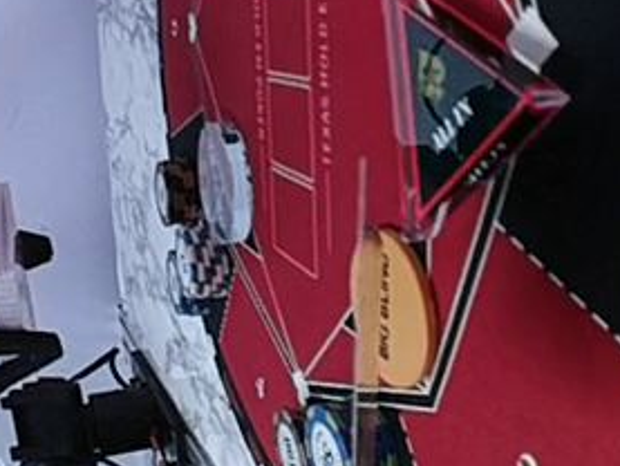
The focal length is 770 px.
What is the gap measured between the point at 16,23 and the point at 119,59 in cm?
20.8

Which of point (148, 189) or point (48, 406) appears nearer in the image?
point (148, 189)

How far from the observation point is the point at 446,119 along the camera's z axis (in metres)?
0.182

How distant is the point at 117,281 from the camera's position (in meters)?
0.917

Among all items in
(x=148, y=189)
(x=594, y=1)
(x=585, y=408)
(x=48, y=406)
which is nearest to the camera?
(x=594, y=1)

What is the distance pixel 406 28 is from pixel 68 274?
0.775 metres

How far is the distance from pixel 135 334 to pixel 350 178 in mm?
607

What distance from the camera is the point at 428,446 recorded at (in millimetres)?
228

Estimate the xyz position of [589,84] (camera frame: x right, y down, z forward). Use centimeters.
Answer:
(5.5, -2.9, 14.3)

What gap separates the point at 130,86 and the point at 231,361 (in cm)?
30.5

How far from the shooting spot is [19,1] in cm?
79.8

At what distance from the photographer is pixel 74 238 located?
887 millimetres

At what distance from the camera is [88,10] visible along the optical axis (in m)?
0.827

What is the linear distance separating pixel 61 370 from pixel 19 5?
439 millimetres

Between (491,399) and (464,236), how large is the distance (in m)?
0.043

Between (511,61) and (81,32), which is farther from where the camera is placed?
(81,32)

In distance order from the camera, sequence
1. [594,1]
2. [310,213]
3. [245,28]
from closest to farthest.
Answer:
[594,1] < [310,213] < [245,28]

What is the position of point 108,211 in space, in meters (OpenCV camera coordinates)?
(-0.237, -0.022, 0.892)

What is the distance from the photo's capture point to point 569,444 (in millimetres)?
165

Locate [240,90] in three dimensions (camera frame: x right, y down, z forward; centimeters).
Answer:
(-3.2, -6.4, 34.8)

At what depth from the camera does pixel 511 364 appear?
183 mm

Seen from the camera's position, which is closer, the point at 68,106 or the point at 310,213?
the point at 310,213

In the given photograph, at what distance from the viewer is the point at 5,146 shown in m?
0.831
